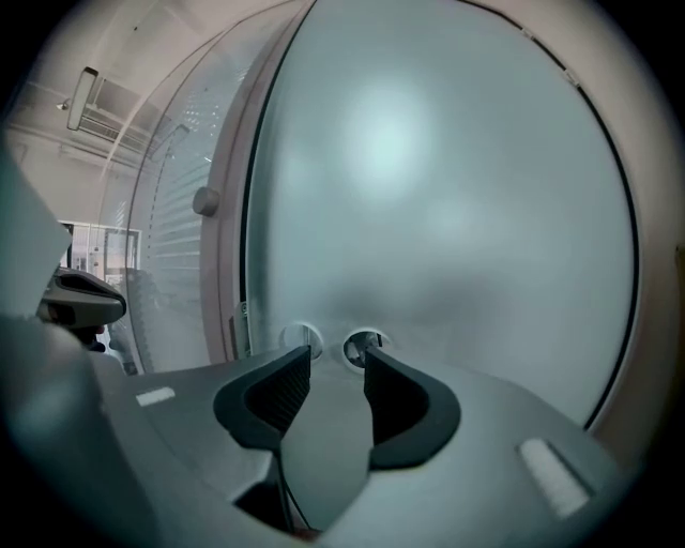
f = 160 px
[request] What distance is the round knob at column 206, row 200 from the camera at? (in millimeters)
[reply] About 139 mm.
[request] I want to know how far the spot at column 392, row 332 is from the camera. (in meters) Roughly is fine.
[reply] Close to 0.14 m.
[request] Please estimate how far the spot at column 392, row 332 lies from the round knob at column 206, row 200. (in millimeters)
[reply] 236 mm
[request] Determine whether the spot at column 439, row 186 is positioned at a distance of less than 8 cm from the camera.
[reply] no
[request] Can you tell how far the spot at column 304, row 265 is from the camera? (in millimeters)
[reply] That's 150 mm.
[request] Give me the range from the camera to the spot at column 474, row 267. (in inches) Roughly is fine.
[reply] The spot at column 474, row 267 sits about 5 in away.
